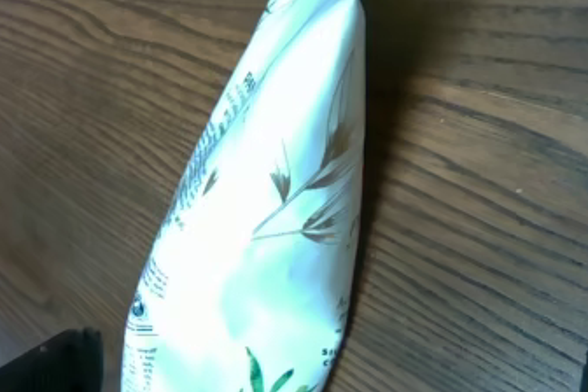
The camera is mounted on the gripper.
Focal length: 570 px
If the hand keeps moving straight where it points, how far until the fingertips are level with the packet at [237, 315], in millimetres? 44
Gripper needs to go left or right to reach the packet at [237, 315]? left
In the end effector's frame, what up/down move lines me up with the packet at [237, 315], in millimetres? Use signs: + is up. -27
